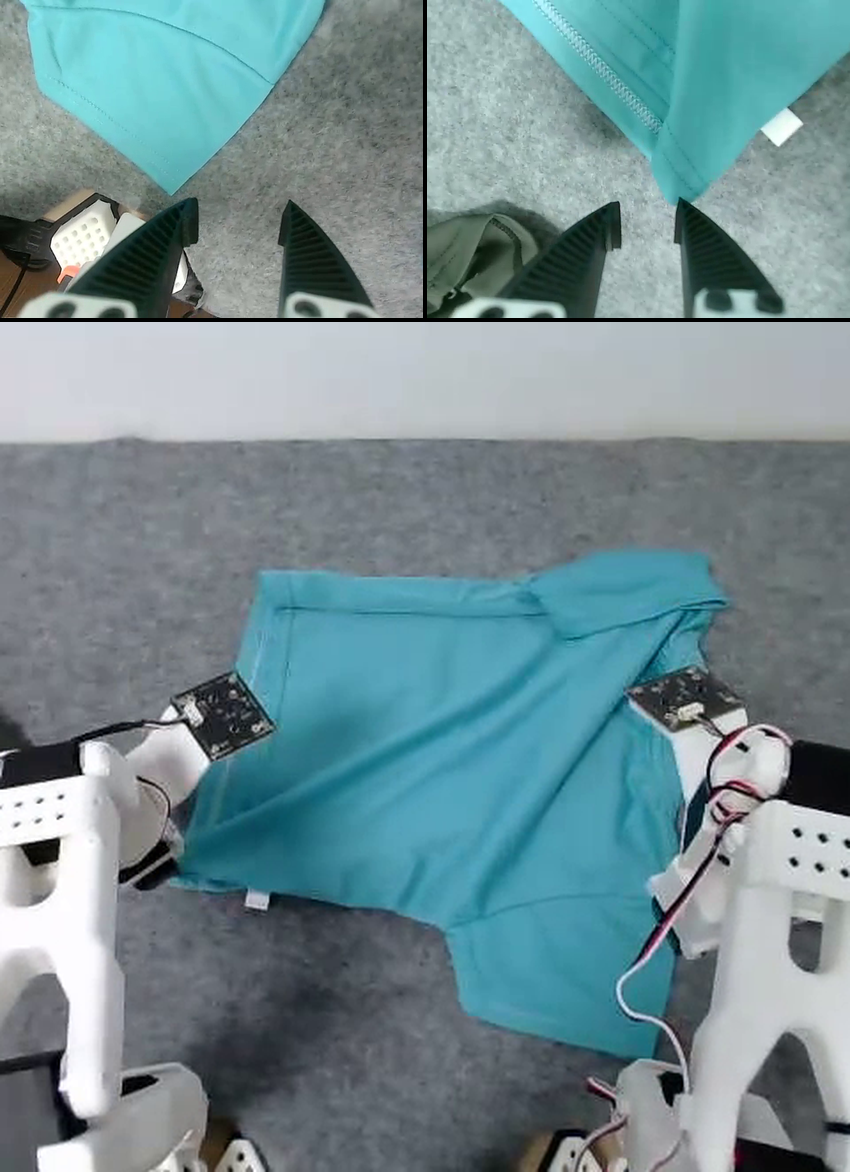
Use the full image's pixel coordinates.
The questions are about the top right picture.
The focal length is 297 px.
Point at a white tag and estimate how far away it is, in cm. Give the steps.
Position in the image: (782, 126)
Edges: (774, 117), (790, 135)
Apparent size = √((790 - 774)² + (135 - 117)²) = 24 px
True size ≈ 1.1 cm
Depth = focal length × true size / apparent size = 297 × 1.1 / 24 = 13.6 cm
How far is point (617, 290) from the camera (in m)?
0.184
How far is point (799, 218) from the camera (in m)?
0.150
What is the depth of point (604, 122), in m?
0.155
